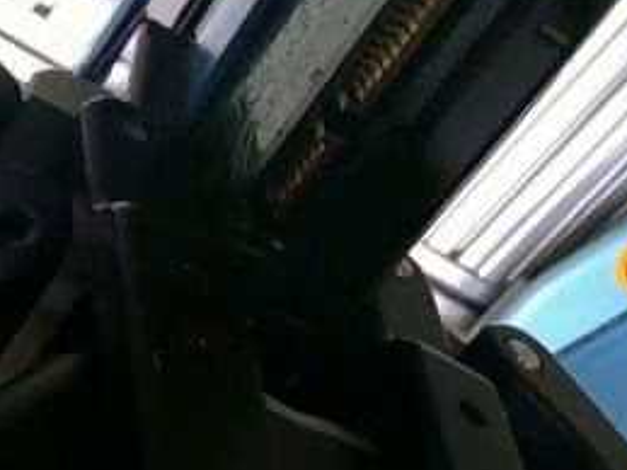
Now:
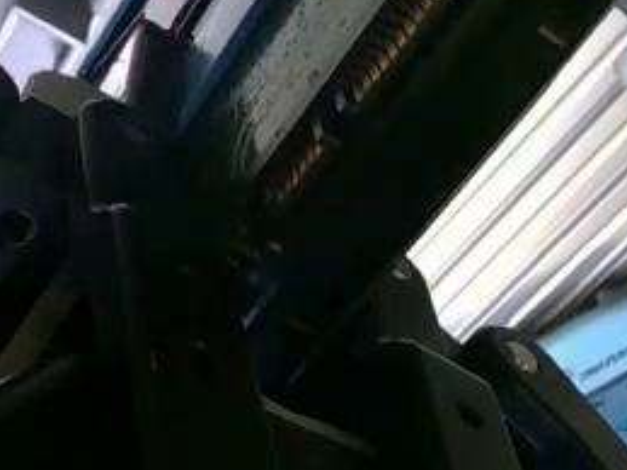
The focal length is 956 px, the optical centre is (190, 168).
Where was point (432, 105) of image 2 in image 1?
moved
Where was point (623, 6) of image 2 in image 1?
out of view
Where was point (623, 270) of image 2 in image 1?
out of view
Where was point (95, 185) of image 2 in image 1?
on the gripper
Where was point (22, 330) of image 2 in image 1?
on the gripper
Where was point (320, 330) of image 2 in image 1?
on the gripper
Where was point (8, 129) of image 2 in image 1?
on the gripper
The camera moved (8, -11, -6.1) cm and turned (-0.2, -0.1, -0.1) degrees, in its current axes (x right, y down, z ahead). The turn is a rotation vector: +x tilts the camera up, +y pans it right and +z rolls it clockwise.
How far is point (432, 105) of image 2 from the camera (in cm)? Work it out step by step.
Same point in image 1: it moved, so can't triangulate
Depth ≈ 9.8 cm
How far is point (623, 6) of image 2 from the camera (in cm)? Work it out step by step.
Same point in image 1: out of view, so can't triangulate
Depth ≈ 47.3 cm
